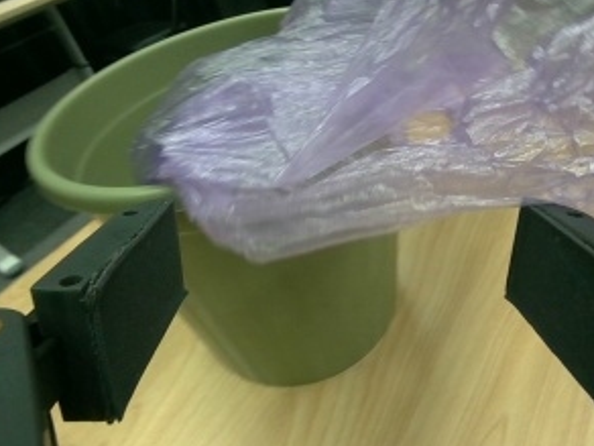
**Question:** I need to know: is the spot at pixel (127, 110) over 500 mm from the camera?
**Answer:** no

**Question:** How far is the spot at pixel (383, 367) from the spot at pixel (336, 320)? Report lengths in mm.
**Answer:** About 67 mm, straight-line.

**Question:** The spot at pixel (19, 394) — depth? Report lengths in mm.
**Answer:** Close to 53 mm.

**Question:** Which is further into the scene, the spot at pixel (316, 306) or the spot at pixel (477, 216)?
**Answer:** The spot at pixel (477, 216) is further away.

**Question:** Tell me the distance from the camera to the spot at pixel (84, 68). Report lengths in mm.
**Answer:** Maybe 1932 mm.

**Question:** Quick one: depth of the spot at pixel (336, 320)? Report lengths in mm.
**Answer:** Around 273 mm.

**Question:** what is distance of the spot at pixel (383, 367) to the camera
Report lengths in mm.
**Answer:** That's 311 mm.

